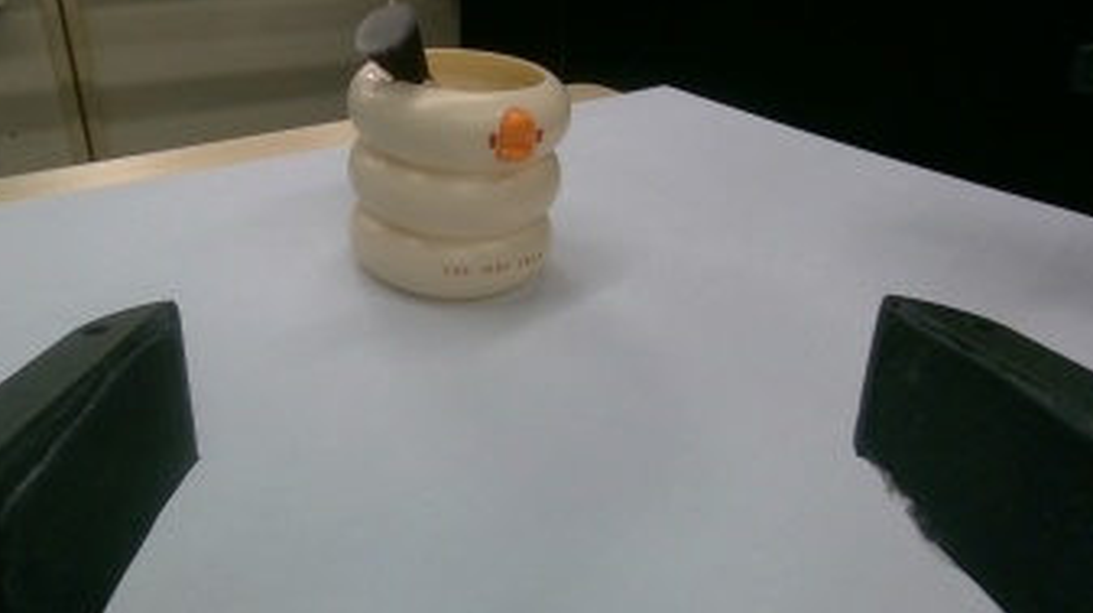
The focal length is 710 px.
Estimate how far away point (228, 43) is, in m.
1.557
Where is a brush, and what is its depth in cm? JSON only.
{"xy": [390, 43], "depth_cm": 28.2}
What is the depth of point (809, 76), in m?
1.071
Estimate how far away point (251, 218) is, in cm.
39.5
